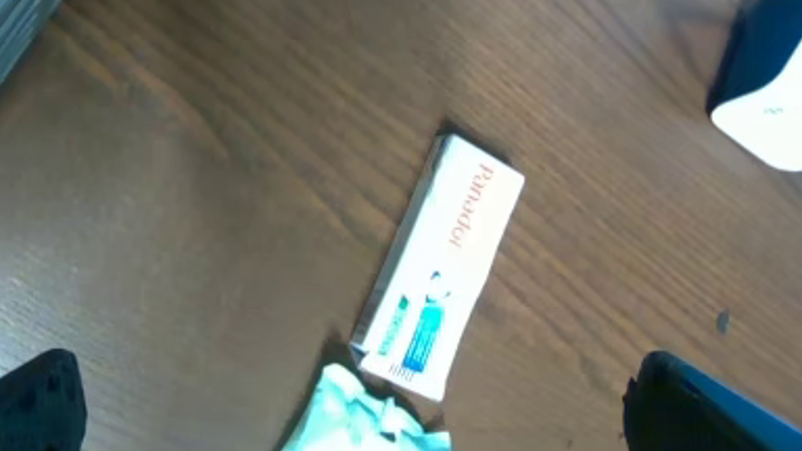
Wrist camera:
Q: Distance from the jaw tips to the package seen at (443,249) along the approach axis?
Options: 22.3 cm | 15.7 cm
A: 22.3 cm
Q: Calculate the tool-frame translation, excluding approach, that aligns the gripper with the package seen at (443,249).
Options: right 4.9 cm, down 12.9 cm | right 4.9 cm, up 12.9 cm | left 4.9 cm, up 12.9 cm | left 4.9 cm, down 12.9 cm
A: right 4.9 cm, down 12.9 cm
